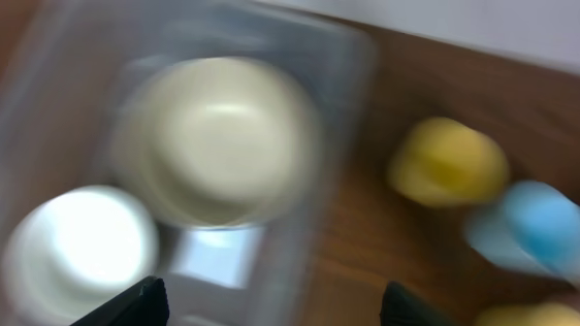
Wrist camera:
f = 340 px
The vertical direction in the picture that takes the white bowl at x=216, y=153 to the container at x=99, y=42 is up.
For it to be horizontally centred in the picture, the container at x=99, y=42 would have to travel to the right.
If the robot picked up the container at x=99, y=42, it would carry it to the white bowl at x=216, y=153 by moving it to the right in the frame.
